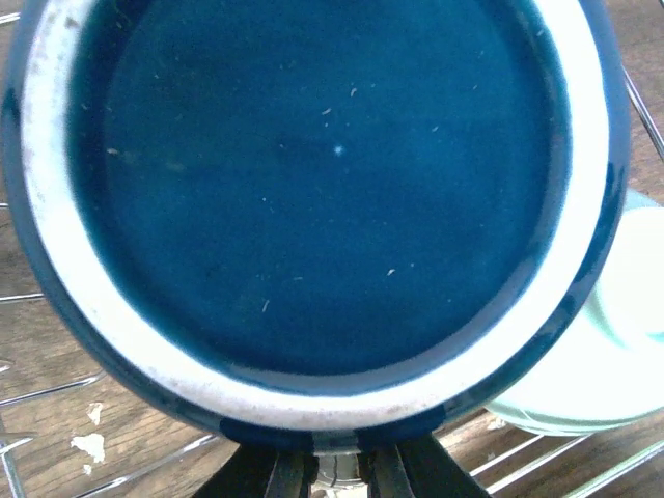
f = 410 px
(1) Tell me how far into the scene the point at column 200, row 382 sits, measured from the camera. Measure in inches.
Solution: 2.5 inches
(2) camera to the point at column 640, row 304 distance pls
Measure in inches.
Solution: 5.2 inches
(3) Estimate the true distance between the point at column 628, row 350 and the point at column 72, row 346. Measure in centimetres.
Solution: 22.6 centimetres
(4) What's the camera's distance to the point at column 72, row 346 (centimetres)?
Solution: 18.9 centimetres
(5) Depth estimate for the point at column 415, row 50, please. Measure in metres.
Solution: 0.069 metres
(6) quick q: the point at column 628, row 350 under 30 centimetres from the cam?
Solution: yes
